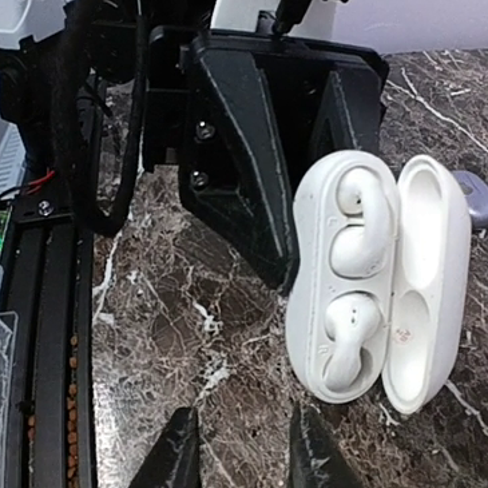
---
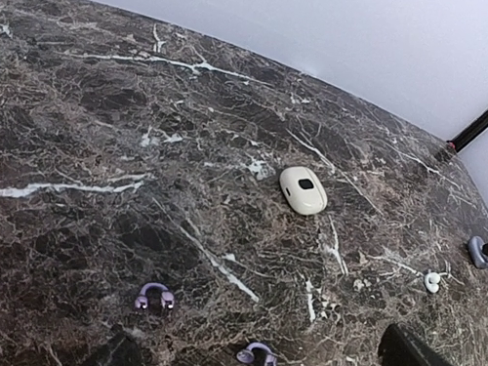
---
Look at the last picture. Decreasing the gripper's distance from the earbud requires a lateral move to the left.
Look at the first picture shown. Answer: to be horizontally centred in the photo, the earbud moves left.
